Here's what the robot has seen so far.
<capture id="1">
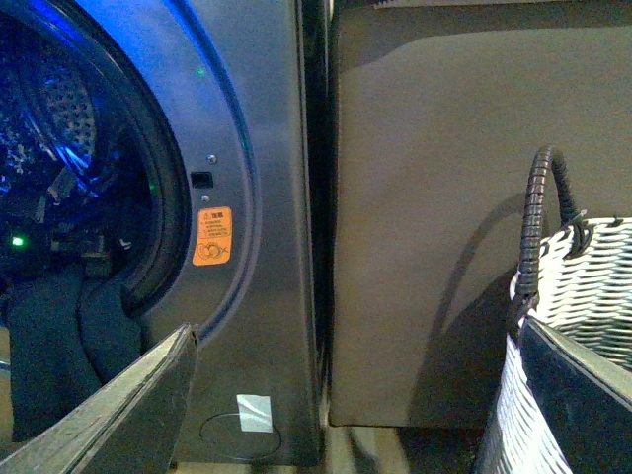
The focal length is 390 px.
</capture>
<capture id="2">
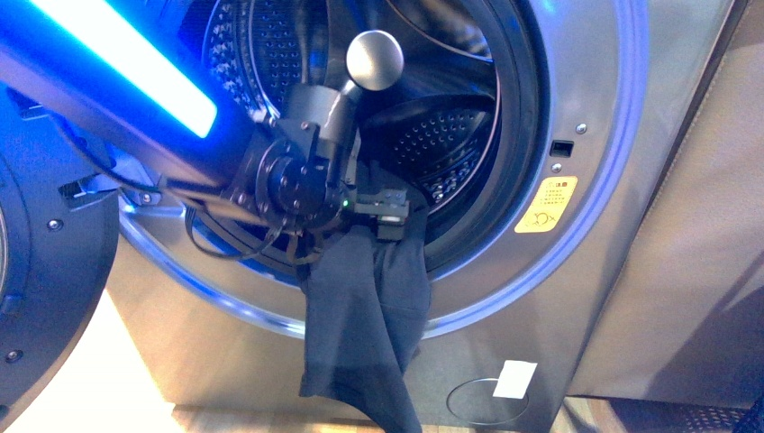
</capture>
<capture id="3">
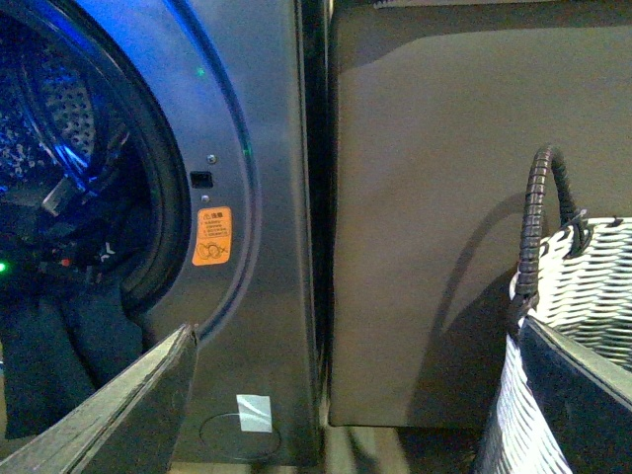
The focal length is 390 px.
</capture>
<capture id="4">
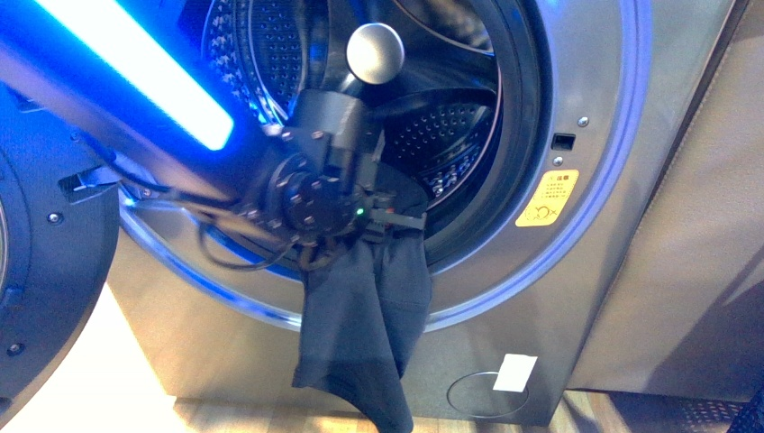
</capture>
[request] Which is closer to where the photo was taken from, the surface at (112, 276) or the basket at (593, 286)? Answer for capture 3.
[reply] the basket at (593, 286)
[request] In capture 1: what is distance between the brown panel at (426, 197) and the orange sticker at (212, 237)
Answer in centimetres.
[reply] 18.1 centimetres
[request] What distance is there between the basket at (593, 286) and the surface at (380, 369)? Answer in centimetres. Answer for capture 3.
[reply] 21.9 centimetres
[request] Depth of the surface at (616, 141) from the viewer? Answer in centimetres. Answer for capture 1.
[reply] 27.8 centimetres
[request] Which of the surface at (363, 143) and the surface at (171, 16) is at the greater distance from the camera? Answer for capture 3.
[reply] the surface at (363, 143)
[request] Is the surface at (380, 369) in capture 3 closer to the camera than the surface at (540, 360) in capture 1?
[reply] no
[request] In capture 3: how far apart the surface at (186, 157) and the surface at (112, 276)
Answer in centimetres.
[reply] 17.8 centimetres
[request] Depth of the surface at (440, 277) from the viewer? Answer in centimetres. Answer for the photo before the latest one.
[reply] 35.4 centimetres
